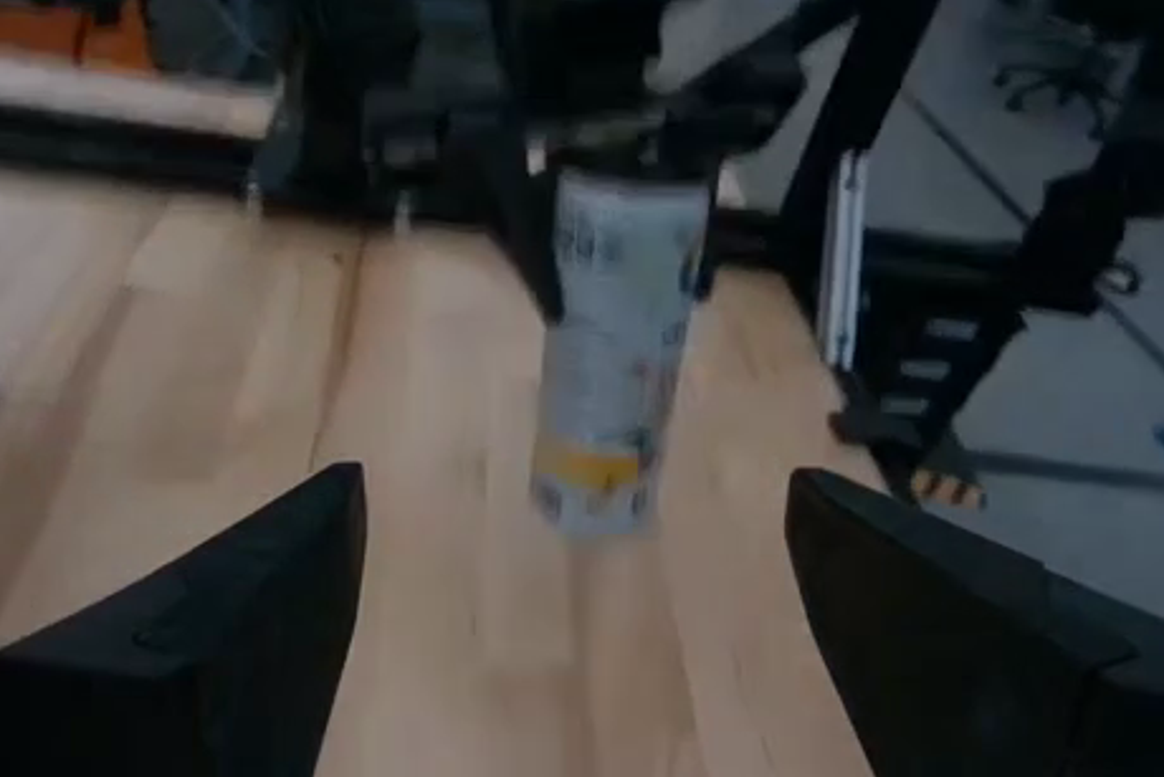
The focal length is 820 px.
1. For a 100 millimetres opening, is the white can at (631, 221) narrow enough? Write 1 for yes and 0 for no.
1
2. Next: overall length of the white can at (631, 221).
142 millimetres
